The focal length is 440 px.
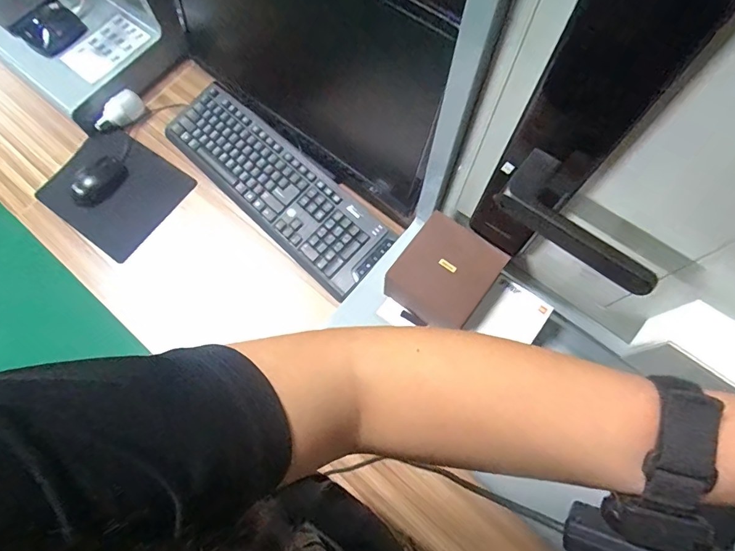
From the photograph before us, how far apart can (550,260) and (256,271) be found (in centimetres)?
65.2

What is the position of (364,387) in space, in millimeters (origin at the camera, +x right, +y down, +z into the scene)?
(-2, 56, 217)

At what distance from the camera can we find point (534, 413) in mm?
221

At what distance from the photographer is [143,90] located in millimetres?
866

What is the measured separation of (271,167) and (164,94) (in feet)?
1.063

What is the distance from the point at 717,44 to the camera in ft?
0.910

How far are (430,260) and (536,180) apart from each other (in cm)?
18.4

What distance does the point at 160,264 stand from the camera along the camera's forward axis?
3.010 ft

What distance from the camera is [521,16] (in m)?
0.340

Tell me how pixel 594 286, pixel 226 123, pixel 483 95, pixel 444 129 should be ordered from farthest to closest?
pixel 226 123, pixel 594 286, pixel 444 129, pixel 483 95

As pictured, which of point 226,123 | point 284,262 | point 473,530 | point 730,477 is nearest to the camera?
point 730,477

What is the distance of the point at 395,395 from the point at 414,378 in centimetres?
1.3

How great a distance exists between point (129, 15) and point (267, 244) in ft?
1.724

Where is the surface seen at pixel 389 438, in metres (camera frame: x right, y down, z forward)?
(0.011, 0.083, 0.224)

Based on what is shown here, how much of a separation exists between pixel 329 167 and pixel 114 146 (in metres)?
0.422

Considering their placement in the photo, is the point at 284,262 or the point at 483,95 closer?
the point at 483,95

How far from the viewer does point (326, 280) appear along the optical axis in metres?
0.706

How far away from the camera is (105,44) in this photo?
2.765 feet

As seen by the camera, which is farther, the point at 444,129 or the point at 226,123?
the point at 226,123

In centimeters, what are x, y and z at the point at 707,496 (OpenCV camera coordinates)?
(16.0, 10.4, 21.8)

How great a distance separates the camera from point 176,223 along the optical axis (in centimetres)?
82.3

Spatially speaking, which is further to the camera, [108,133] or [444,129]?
[108,133]

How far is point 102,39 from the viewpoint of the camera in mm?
839
